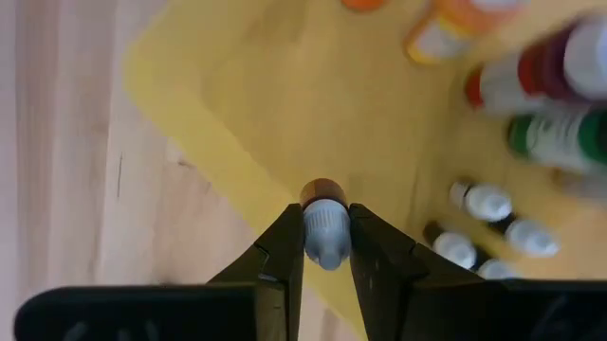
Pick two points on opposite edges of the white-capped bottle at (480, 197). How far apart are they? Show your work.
True span ≈ 1.9 cm
Edge pixels: (478, 217), (483, 184)
Span in the image = √((483 - 478)² + (217 - 184)²) = 33 px
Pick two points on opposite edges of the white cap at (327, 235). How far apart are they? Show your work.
True span ≈ 2.3 cm
Edge pixels: (325, 199), (329, 270)
Span in the image = √((329 - 325)² + (270 - 199)²) = 71 px
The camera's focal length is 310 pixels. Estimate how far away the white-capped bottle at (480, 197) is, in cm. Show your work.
Depth = focal length × true span / span in the image = 310 × 1.9 / 33 = 17.8 cm
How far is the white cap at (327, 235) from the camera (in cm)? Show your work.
Depth = focal length × true span / span in the image = 310 × 2.3 / 71 = 10.0 cm
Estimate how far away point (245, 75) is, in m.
0.209
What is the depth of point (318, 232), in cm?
9.5
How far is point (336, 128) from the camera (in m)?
0.206
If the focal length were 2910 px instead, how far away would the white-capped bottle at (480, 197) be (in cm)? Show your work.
Depth = focal length × true span / span in the image = 2910 × 1.9 / 33 = 167.5 cm
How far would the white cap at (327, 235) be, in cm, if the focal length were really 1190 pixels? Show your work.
Depth = focal length × true span / span in the image = 1190 × 2.3 / 71 = 38.5 cm
